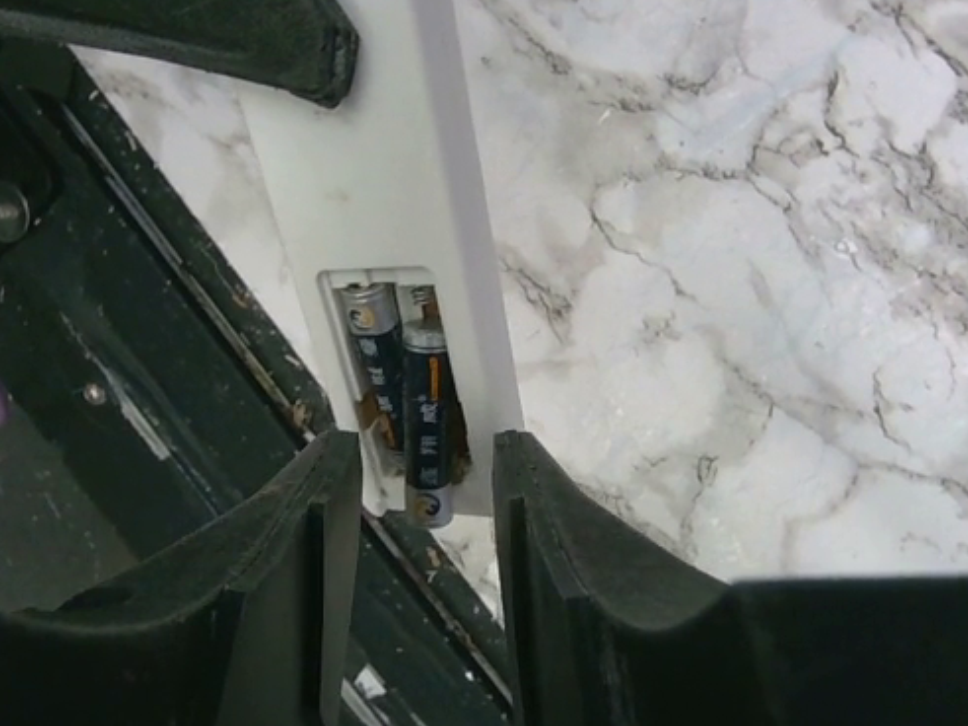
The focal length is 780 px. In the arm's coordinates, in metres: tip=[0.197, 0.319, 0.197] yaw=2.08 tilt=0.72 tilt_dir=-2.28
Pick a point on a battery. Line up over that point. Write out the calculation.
Battery: at (428, 381)
Spot straight below the gripper: (433, 441)
Offset right in the picture ≈ -0.001 m
Offset up in the picture ≈ 0.013 m
Picture right, in the arm's axes = (cos(yaw), sin(yaw)) = (cos(2.08), sin(2.08)) = (-0.487, 0.873)
Picture up, in the arm's axes = (-sin(yaw), cos(yaw)) = (-0.873, -0.487)
Move = offset right × picture right + offset up × picture up = -0.001 × (-0.487, 0.873) + 0.013 × (-0.873, -0.487) = (-0.011, -0.007) m
Goal = tip + move = (0.197, 0.319) + (-0.011, -0.007) = (0.186, 0.312) m
Distance to move = √((-0.011)² + (-0.007)²) = 0.013 m
Lined up to begin with (within 0.02 m)? 0.013 < 0.02, so yes
